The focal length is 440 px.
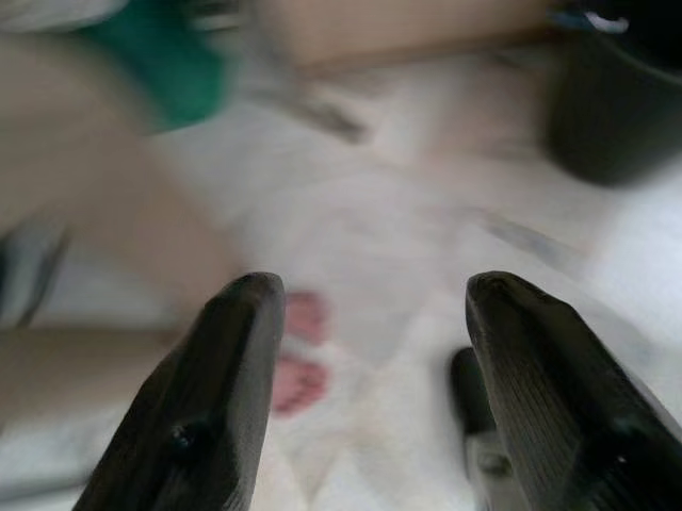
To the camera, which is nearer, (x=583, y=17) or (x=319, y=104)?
(x=583, y=17)

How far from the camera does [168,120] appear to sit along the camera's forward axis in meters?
0.871

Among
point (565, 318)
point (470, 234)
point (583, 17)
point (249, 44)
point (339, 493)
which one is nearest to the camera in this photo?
point (565, 318)

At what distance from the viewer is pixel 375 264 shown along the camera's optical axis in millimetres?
769

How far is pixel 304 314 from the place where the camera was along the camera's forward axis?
0.693 meters

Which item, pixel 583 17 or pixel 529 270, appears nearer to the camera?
pixel 583 17

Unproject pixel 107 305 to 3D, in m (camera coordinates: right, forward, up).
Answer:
(-0.454, 0.825, -0.102)

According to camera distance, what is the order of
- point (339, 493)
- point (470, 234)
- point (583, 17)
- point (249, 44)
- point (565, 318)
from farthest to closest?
point (249, 44)
point (470, 234)
point (339, 493)
point (583, 17)
point (565, 318)

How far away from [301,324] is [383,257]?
0.193 m

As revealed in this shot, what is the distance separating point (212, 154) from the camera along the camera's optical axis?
34.16 inches

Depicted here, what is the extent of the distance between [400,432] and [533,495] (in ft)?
2.058

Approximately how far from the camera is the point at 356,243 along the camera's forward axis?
0.789 m

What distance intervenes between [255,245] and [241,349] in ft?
2.492

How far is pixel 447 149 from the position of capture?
2.692 ft

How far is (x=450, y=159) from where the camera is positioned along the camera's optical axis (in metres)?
0.816

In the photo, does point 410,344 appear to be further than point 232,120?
No

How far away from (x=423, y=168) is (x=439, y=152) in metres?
0.044

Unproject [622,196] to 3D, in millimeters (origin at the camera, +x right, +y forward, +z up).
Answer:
(496, 767, 99)

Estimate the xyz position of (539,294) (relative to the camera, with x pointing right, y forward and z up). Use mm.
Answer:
(38, 83, -8)

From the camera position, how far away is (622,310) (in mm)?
663

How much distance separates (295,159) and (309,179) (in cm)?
5.1

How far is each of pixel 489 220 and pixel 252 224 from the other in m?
0.438

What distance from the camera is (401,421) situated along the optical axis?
0.655 m
